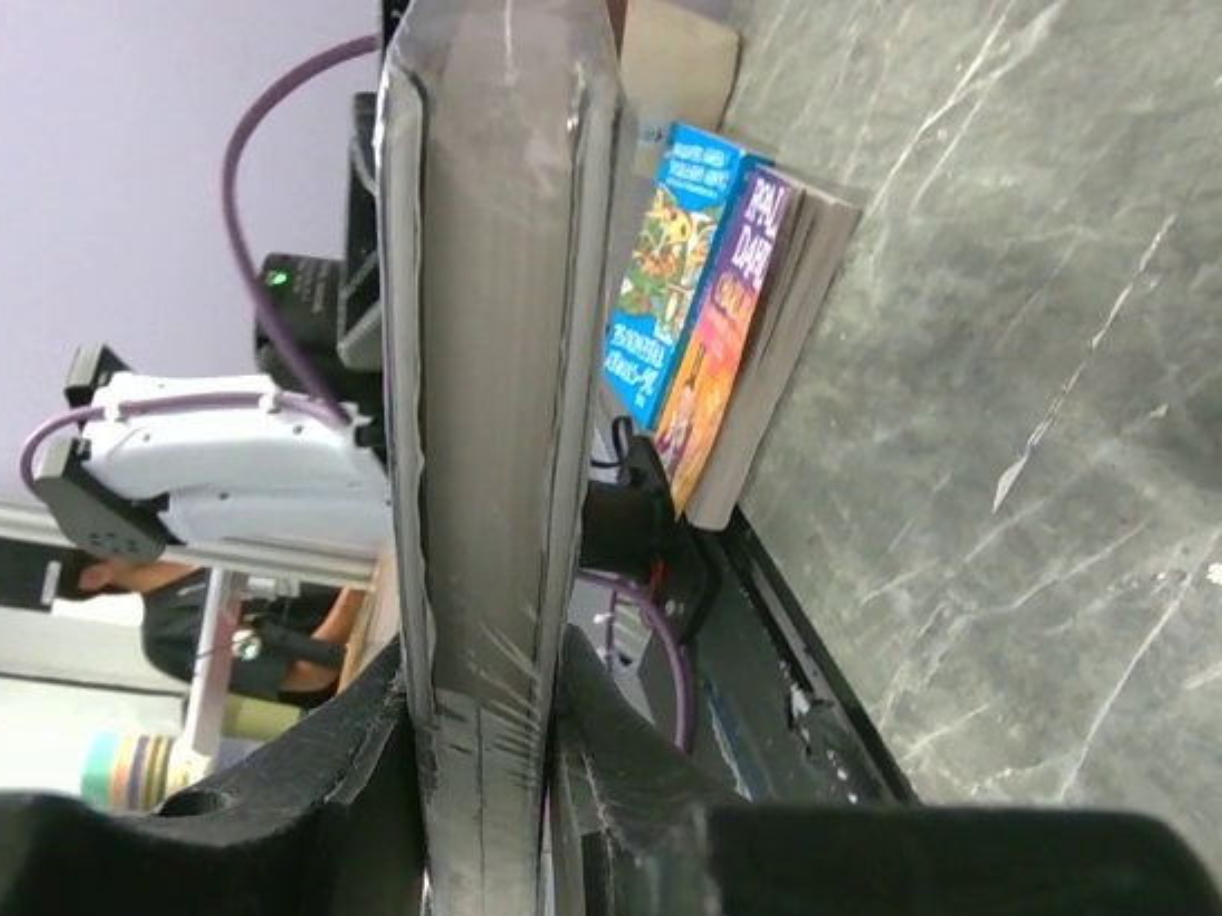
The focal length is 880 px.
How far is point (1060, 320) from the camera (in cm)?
30.7
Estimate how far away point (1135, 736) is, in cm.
25.4
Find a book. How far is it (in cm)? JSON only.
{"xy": [702, 168], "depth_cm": 59.7}
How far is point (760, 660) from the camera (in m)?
0.47
